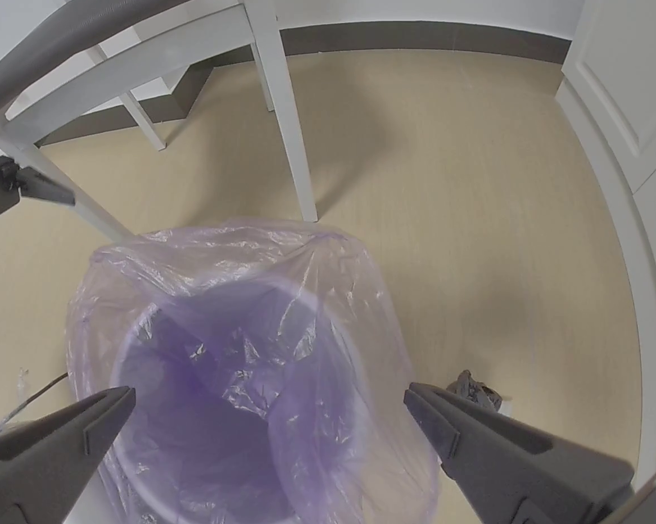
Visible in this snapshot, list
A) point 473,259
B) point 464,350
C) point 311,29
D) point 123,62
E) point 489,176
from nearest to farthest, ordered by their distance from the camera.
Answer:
point 123,62 → point 464,350 → point 473,259 → point 489,176 → point 311,29

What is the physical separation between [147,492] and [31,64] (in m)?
0.38

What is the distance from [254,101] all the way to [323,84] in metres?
0.20

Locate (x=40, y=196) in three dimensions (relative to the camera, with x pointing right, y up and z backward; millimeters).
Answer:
(-252, 57, -175)

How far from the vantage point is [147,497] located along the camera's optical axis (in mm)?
162

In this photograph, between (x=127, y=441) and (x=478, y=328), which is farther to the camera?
(x=478, y=328)

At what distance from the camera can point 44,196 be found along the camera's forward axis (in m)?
0.18

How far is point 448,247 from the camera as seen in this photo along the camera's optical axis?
0.51 m

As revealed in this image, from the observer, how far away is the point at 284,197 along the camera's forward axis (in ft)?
1.89

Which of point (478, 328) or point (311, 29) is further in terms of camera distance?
point (311, 29)

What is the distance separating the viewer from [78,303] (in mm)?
197

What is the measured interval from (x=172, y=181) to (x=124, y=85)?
451 millimetres

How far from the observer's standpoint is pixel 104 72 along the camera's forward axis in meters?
0.19

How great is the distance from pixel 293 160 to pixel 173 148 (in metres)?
0.49

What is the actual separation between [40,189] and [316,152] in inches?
20.93

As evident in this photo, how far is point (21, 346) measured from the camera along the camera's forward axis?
46.0cm

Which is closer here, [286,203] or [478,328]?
[478,328]

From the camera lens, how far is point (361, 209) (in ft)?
1.81

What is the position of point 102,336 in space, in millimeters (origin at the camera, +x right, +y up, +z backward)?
(-199, -71, -209)

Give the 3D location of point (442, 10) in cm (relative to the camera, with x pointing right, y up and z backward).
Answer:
(35.9, 68.7, -64.5)

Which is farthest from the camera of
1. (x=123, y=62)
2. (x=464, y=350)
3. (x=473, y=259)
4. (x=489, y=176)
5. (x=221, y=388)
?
(x=489, y=176)

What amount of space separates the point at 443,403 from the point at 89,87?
355mm

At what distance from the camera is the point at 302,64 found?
2.542 feet
